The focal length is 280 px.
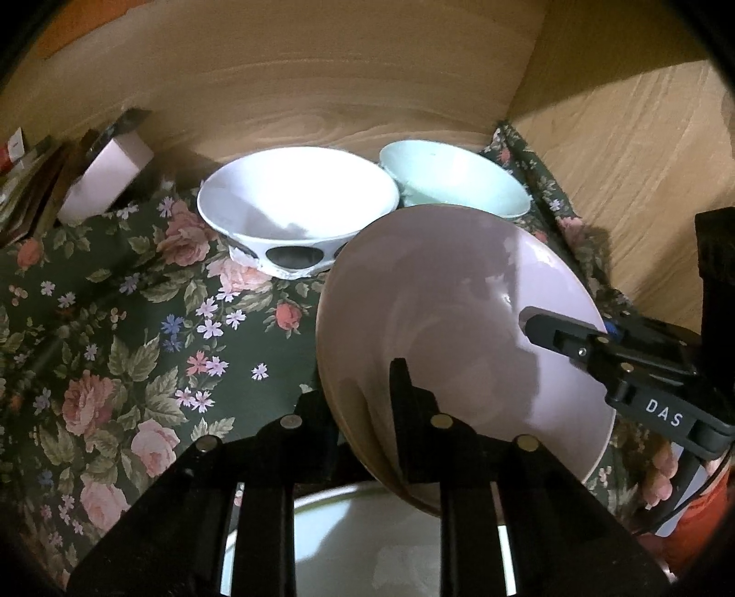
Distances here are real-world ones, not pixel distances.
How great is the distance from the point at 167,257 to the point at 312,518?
19.7 centimetres

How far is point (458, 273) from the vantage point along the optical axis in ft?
0.52

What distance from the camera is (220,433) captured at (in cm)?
12.6

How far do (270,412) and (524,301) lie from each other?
0.541ft

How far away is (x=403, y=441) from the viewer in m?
0.07

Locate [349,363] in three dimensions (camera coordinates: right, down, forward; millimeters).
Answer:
(-7, 26, 104)

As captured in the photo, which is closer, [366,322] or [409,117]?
[366,322]

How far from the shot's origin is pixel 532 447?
2.39 inches

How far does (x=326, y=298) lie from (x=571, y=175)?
1.125 ft

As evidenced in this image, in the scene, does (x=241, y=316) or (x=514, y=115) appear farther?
(x=514, y=115)

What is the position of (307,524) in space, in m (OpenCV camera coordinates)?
(-0.025, 0.095, 0.086)

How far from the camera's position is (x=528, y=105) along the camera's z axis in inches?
10.45

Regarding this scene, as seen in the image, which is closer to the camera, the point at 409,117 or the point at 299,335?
the point at 299,335

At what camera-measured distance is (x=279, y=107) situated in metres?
0.20

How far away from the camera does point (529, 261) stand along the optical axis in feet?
0.50

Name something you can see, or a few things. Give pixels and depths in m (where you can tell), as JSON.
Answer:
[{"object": "white bowl", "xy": [299, 206], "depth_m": 0.231}, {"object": "pink bowl", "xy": [464, 321], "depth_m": 0.160}, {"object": "pale plate", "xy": [367, 551]}]

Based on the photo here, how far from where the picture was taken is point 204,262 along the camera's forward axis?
0.601ft

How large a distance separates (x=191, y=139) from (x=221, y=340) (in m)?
0.18
